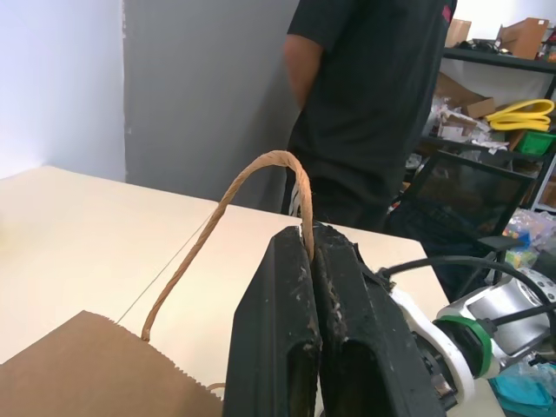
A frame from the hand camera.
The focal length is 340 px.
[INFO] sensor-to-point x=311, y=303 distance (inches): 2.4
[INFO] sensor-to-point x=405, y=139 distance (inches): 33.1
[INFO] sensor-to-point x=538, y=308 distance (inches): 10.2
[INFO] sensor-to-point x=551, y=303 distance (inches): 10.2
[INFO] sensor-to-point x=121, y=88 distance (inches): 33.9
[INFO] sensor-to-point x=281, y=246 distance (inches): 3.1
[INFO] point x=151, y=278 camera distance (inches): 16.6
